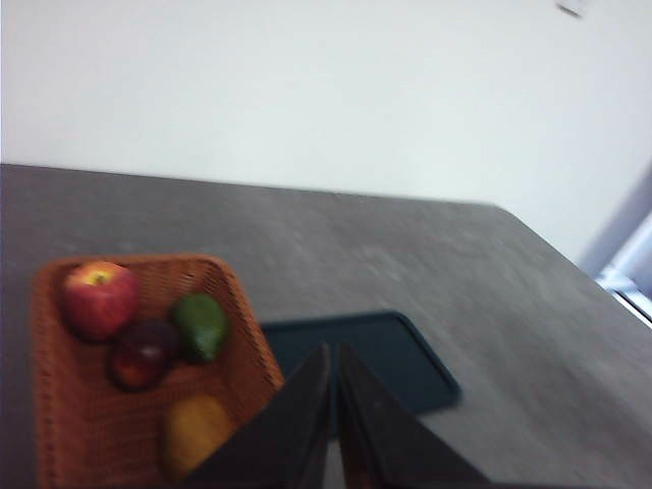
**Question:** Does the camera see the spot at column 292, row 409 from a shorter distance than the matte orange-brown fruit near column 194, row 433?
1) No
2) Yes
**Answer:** 2

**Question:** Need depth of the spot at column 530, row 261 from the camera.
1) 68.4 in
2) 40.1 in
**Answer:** 2

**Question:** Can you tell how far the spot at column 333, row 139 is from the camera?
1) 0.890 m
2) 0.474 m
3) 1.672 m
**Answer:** 1

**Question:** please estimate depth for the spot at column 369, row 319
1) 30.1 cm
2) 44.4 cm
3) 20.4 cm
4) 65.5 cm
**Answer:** 4

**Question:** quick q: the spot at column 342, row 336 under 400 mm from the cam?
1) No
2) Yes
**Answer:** 1

